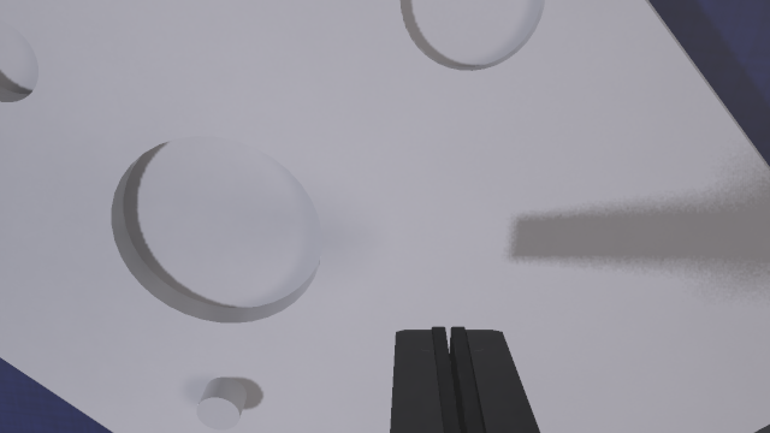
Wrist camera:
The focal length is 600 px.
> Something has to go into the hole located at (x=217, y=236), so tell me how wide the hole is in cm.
5
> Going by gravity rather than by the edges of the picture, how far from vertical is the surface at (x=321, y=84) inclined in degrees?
90
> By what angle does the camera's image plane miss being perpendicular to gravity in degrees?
26
